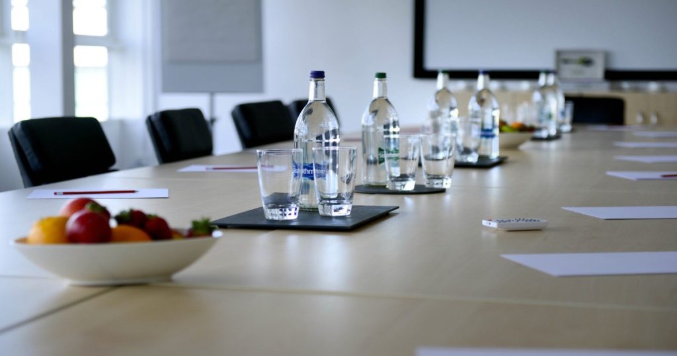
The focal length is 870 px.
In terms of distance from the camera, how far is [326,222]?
1.65 meters

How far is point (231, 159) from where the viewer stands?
3277 mm

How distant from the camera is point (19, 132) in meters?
2.71

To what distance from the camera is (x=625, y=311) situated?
1060mm

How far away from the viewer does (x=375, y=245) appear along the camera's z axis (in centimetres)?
149

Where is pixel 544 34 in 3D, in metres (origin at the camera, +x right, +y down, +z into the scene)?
(1.89, -1.32, 7.96)

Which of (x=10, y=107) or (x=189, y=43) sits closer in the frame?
(x=10, y=107)

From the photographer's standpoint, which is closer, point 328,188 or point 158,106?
point 328,188

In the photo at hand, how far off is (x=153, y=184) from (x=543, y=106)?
301cm

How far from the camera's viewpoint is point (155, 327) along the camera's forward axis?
970mm

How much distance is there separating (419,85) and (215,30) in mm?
2003

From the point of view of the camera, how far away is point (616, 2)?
7832 mm

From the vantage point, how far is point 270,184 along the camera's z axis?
164cm

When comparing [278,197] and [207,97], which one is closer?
[278,197]

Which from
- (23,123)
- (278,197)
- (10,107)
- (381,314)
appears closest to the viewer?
(381,314)

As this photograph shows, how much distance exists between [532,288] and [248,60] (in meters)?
6.90

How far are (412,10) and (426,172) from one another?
20.1 feet

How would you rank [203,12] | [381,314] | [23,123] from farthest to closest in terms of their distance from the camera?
[203,12] → [23,123] → [381,314]

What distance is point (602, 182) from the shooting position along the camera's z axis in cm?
259

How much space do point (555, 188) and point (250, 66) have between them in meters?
5.81

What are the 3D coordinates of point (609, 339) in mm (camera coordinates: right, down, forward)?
(294, 175, 936)

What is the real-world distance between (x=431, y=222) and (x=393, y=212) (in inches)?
5.9

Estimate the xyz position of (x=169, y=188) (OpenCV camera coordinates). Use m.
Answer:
(-0.46, 0.03, 2.35)
